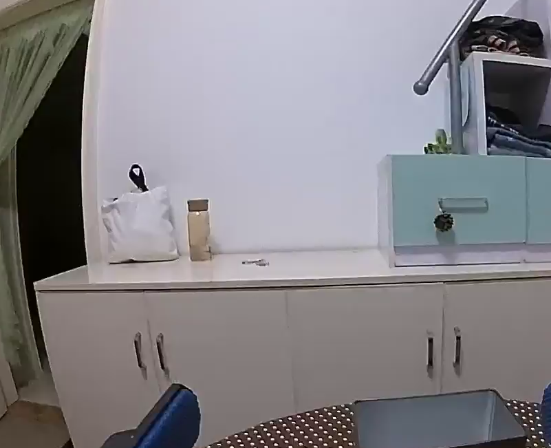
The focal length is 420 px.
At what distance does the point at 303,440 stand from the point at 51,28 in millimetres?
2173

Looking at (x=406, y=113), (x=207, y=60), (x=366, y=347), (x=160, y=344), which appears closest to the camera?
(x=366, y=347)

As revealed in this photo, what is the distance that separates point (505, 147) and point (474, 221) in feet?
0.736

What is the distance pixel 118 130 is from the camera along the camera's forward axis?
5.072 feet

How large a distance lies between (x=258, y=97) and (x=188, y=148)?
0.992ft

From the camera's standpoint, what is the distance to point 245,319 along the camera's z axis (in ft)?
3.344

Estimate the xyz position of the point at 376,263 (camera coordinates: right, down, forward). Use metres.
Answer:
(0.269, 0.105, 1.112)

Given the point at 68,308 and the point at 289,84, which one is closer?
the point at 68,308

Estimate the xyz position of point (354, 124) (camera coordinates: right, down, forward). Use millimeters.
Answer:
(256, -338, 1393)

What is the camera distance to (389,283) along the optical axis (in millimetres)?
959

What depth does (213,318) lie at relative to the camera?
1032 millimetres

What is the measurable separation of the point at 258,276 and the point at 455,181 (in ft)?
1.809

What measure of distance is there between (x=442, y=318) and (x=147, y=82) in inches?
51.59

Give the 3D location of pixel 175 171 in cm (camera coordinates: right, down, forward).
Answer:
(-36.6, -19.2, 150.7)

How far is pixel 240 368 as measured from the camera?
3.375 ft

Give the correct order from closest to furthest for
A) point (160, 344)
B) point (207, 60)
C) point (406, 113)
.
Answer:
point (160, 344), point (406, 113), point (207, 60)

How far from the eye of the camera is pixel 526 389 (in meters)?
0.910

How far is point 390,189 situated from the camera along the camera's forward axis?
1.044 metres

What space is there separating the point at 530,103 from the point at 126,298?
4.309 feet

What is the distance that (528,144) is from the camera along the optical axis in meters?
0.981

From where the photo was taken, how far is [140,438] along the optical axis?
8.6 centimetres

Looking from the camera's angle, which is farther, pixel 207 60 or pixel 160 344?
pixel 207 60
